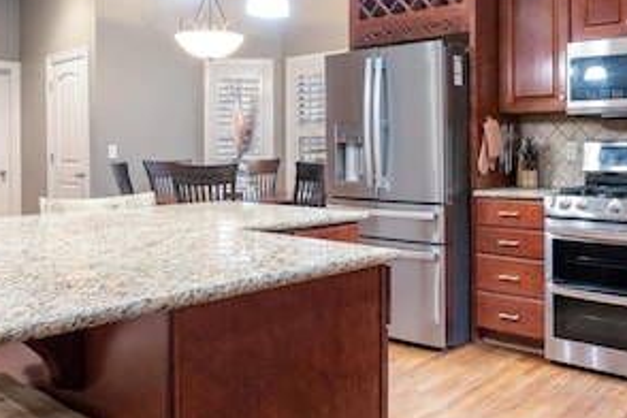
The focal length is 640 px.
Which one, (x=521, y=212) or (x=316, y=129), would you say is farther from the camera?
(x=316, y=129)

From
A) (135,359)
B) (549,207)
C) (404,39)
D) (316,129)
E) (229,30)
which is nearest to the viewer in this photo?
(135,359)

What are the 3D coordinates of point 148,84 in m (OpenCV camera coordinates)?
(-1.48, -1.16, 5.99)

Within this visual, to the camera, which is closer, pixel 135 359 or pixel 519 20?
pixel 135 359

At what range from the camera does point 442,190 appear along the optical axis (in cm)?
354

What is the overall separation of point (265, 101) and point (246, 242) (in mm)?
4782

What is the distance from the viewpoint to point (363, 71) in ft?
12.5

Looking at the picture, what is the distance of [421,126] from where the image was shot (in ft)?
11.6

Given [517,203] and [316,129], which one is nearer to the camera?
[517,203]

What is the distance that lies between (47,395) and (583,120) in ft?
10.4

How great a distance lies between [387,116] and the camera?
12.2 feet

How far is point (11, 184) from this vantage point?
271 inches

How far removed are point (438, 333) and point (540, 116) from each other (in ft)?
4.78

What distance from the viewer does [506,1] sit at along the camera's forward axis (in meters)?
3.63

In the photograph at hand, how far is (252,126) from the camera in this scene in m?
6.35

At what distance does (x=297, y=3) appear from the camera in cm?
612

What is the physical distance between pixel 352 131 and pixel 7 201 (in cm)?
441

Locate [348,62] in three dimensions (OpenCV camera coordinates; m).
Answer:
(0.23, -0.92, 3.93)

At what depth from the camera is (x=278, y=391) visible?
1.40 m

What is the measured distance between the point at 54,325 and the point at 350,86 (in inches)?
122

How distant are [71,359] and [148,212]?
1.09 metres

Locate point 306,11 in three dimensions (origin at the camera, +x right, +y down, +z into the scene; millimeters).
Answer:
(-56, -1902, 6061)

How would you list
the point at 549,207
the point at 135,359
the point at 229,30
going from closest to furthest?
the point at 135,359, the point at 549,207, the point at 229,30
